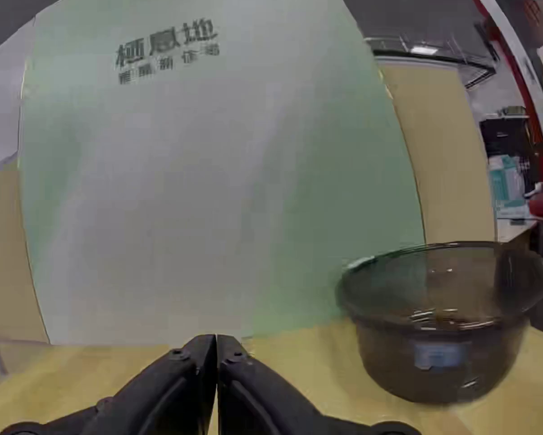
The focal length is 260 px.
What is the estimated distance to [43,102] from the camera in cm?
52.2

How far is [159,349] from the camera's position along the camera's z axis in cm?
52.2

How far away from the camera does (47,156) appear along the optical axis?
0.53 meters

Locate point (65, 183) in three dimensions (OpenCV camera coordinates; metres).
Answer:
(-0.546, -0.102, 0.532)

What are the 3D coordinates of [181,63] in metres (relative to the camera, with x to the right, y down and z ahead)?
(-0.213, -0.407, 0.567)

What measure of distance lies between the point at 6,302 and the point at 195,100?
0.92 metres

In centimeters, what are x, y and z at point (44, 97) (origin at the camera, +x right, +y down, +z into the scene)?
(-68.0, -40.1, 52.3)

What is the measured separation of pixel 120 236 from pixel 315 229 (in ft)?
1.54

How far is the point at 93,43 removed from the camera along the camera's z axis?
54.1 centimetres

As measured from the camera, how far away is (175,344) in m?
0.56

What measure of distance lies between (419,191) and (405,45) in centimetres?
48.6

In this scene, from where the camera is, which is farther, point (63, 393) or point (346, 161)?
point (346, 161)

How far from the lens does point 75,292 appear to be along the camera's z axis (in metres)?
0.53

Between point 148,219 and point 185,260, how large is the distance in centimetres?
13.4

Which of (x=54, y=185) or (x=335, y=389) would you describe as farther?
(x=54, y=185)

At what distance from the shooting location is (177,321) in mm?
561

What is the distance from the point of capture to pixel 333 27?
0.60 meters

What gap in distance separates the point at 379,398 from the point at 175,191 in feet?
1.85

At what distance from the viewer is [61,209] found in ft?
1.74

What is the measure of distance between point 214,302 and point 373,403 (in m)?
0.41

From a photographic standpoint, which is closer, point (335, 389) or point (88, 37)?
point (335, 389)
